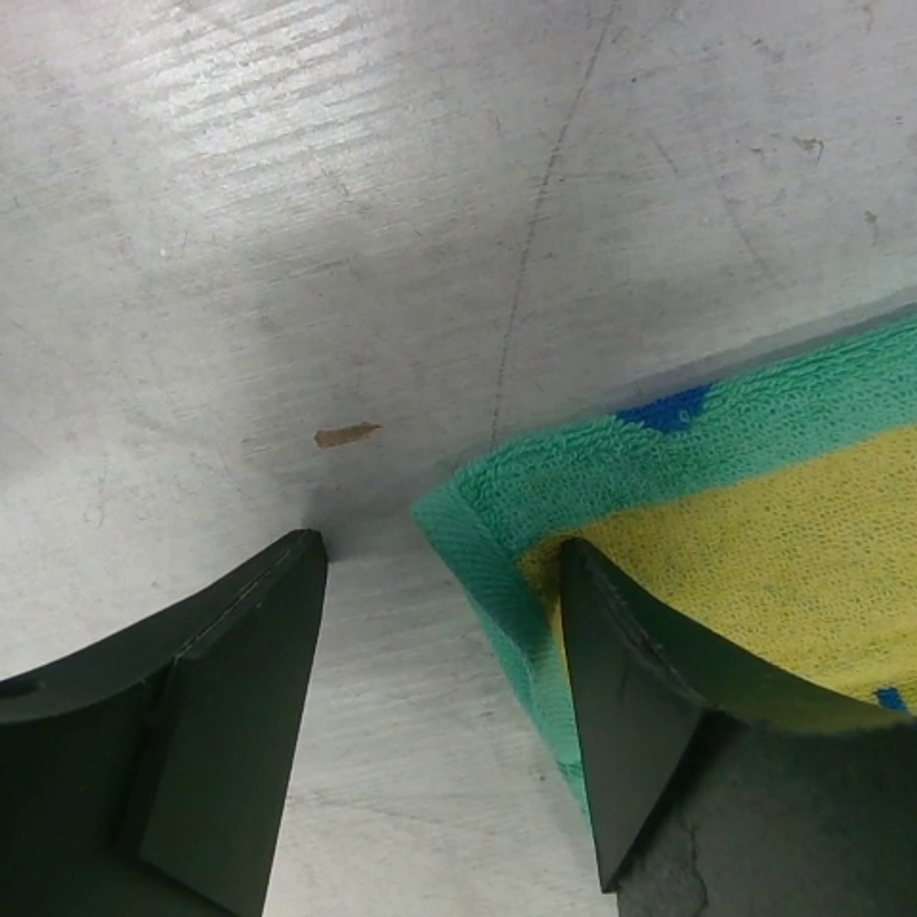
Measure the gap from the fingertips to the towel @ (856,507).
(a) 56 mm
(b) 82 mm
b

